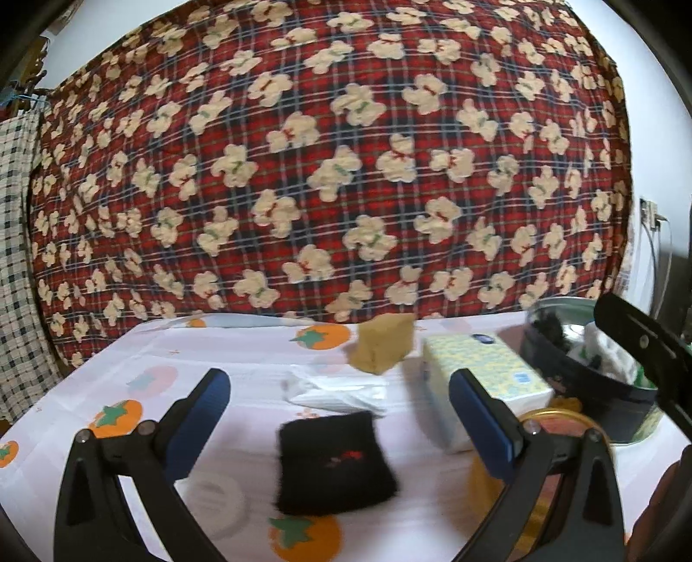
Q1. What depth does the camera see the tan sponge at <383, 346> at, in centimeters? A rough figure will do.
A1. 30 cm

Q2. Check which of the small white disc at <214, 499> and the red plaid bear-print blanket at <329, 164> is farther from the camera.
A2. the red plaid bear-print blanket

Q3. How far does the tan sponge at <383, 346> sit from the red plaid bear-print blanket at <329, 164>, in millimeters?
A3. 261 mm

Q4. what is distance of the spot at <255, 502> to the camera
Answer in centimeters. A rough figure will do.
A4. 14 cm

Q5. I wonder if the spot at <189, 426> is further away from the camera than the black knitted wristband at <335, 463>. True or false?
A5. false

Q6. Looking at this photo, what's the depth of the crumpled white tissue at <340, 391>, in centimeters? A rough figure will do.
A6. 23 cm

